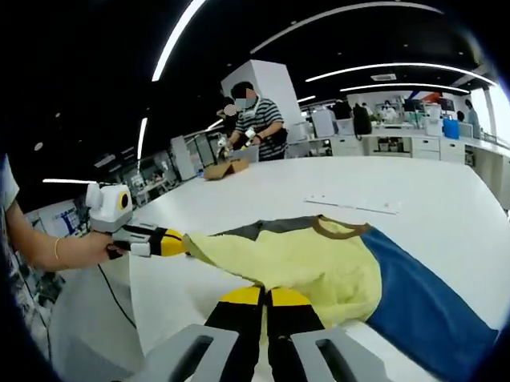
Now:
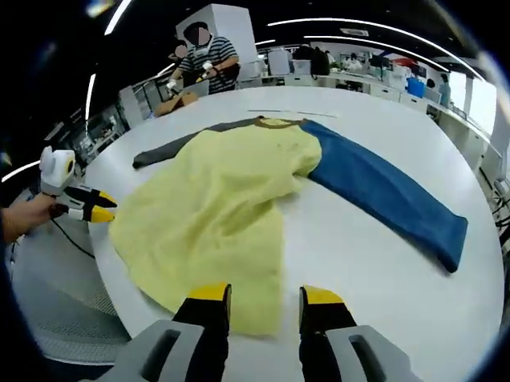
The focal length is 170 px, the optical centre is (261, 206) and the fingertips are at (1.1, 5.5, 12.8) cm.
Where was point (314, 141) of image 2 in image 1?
[376, 266]
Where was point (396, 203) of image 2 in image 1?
[441, 341]
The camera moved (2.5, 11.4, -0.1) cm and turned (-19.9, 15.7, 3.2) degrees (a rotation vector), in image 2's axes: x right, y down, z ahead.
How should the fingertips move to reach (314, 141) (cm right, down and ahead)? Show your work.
In image 1: (376, 266)
Lens distortion: too large to triangulate
Estimated depth ≈ 24.7 cm
Right of the camera ≈ 8.4 cm
Down from the camera ≈ -10.4 cm
Offset = (right, down, depth) - fingertips = (8.4, -10.4, 24.7) - (1.1, 5.5, 12.8) = (7.3, -15.9, 11.9) cm
Would the fingertips close on that exact spot? no
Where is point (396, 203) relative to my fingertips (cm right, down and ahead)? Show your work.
In image 1: (441, 341)
Lens distortion: too large to triangulate
Estimated depth ≈ 15.3 cm
Right of the camera ≈ 15.7 cm
Down from the camera ≈ -0.3 cm
Offset = (right, down, depth) - fingertips = (15.7, -0.3, 15.3) - (1.1, 5.5, 12.8) = (14.6, -5.8, 2.5) cm
Would the fingertips close on that exact spot? no
